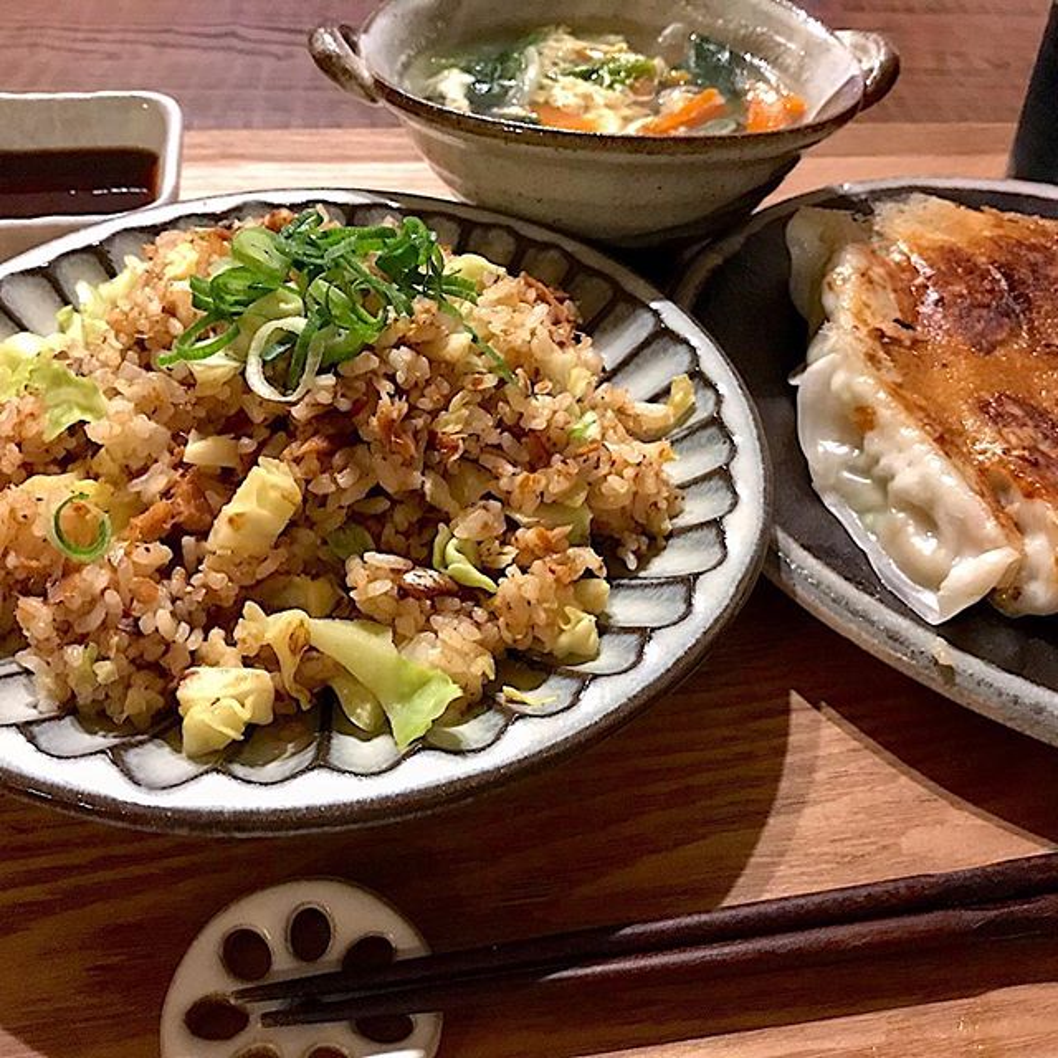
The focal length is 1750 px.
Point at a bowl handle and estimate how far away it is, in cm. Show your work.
Pixel: (873, 61)
Endpoints: (860, 30), (885, 96)
Size in pixels = √((885 − 860)² + (96 − 30)²) = 71 px
Physical size ≈ 2.2 cm
Depth = focal length × physical size ÷ size in pixels = 1750 × 2.2 ÷ 71 = 54.2 cm
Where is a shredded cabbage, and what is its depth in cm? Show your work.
Pixel: (387, 675)
Endpoints: (309, 620), (437, 718)
Size in pixels = √((437 − 309)² + (718 − 620)²) = 161 px
Physical size ≈ 3.8 cm
Depth = focal length × physical size ÷ size in pixels = 1750 × 3.8 ÷ 161 = 41.3 cm
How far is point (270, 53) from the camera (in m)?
0.773
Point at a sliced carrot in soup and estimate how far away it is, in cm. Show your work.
Pixel: (688, 114)
Endpoints: (642, 133), (724, 100)
Size in pixels = √((724 − 642)² + (133 − 100)²) = 88 px
Physical size ≈ 3.0 cm
Depth = focal length × physical size ÷ size in pixels = 1750 × 3.0 ÷ 88 = 59.7 cm
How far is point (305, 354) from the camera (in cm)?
43.6
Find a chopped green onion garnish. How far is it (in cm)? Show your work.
Pixel: (318, 296)
Endpoints: (159, 359), (467, 280)
Size in pixels = √((467 − 159)² + (359 − 280)²) = 318 px
Physical size ≈ 8.1 cm
Depth = focal length × physical size ÷ size in pixels = 1750 × 8.1 ÷ 318 = 44.6 cm
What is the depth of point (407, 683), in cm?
41.6
